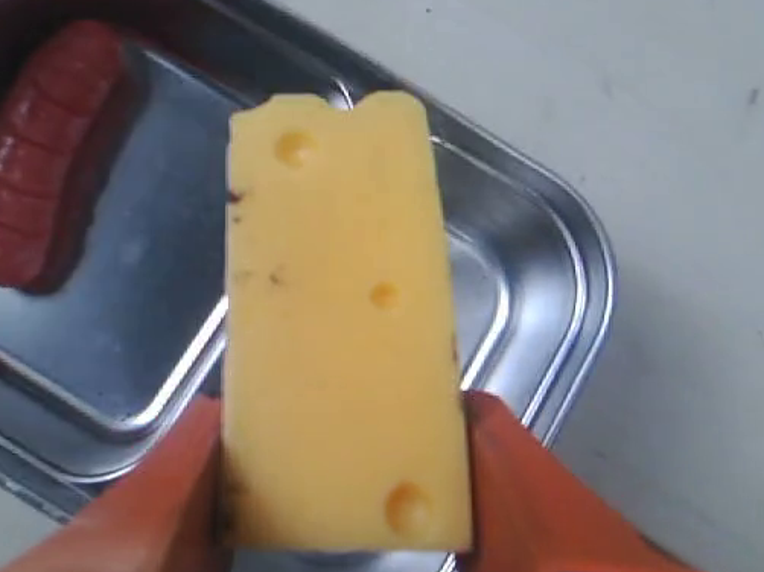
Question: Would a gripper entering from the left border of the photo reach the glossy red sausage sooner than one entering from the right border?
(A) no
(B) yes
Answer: B

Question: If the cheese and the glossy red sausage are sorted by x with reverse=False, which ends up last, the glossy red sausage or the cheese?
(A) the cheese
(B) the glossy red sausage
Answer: A

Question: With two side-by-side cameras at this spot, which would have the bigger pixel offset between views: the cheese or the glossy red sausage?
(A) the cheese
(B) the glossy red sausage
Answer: A

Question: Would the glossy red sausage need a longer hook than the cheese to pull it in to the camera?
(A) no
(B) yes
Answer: B

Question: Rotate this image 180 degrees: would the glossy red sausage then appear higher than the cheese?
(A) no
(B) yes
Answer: A

